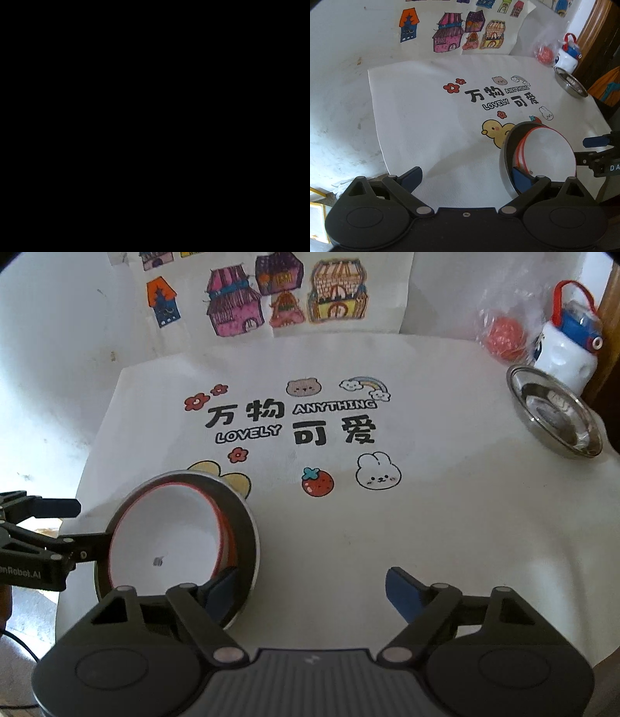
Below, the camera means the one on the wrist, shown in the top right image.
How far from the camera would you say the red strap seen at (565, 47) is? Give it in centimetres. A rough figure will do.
40 cm

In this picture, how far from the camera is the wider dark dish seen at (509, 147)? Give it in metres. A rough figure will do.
0.16 m

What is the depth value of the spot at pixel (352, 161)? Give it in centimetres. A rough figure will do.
47 cm

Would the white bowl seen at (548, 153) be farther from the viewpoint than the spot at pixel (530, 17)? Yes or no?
no

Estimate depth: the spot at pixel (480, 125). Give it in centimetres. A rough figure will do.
24 cm

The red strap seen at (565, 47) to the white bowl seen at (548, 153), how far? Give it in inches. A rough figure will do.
21 in

